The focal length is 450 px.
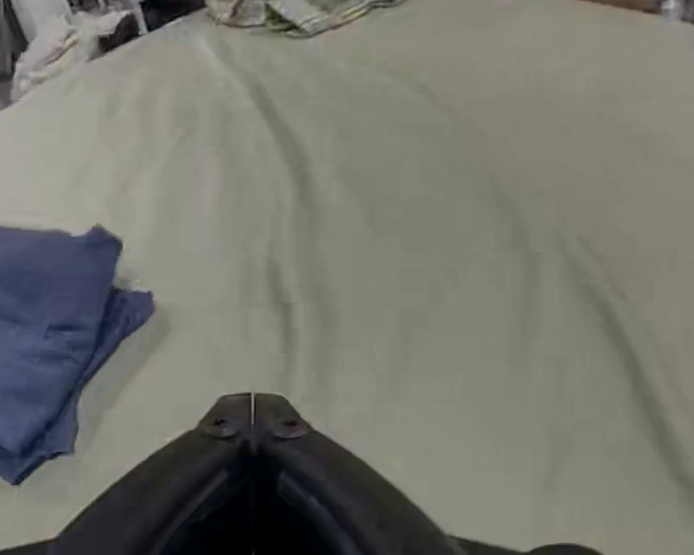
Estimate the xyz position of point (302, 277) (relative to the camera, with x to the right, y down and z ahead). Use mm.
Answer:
(-26, 0, 267)

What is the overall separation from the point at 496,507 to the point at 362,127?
0.312 meters

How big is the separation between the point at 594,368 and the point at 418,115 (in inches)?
10.54

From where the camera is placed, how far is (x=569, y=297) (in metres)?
0.240

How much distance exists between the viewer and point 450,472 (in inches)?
7.30

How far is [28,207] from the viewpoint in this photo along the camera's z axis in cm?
34.4

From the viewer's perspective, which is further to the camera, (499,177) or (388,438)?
(499,177)

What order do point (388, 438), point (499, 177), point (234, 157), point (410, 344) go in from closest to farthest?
point (388, 438) < point (410, 344) < point (499, 177) < point (234, 157)

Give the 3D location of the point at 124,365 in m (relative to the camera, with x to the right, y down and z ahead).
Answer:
(-0.121, 0.053, 0.228)

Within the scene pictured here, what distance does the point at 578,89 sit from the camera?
16.13 inches

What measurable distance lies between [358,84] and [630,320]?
0.347 meters

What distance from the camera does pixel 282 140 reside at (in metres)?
0.376

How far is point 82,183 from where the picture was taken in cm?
36.2

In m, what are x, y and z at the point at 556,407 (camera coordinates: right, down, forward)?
(0.100, 0.063, 0.200)

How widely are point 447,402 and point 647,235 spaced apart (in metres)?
0.183

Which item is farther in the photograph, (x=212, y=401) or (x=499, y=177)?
(x=499, y=177)

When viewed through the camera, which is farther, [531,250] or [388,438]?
[531,250]

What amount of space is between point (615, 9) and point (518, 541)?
86.5cm

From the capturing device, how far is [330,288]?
26.0 centimetres

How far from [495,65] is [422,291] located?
0.345 m

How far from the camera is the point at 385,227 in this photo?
0.291 metres

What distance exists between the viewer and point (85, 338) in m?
0.223

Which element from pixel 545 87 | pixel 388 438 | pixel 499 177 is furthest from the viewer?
pixel 545 87
